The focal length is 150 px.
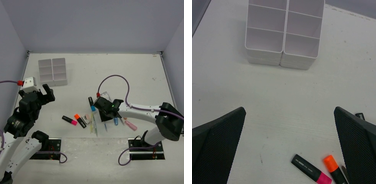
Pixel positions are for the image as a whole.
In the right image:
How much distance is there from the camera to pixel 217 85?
0.403 metres

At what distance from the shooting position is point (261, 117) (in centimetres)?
38.8

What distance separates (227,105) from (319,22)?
1.065 ft

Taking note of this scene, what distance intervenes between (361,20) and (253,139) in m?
0.586

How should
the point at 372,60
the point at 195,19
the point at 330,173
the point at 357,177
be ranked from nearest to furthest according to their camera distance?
the point at 357,177
the point at 330,173
the point at 195,19
the point at 372,60

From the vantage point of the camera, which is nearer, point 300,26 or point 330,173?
point 330,173

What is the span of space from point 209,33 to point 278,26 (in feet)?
0.696

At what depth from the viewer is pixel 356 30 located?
54.4 cm

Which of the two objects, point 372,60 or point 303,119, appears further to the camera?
point 372,60

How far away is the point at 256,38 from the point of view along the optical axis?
1.266ft

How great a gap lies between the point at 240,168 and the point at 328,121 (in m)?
0.249

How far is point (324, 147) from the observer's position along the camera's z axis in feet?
1.250

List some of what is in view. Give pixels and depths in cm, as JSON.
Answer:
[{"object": "tray", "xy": [301, 61], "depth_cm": 41.0}]

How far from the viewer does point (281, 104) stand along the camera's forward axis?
1.337ft

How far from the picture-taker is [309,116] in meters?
0.406

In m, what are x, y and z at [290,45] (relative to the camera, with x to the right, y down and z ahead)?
(0.020, -0.126, 0.406)

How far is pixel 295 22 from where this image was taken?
39.9 centimetres

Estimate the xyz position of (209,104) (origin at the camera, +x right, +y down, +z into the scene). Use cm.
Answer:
(-18.5, 3.1, 38.4)
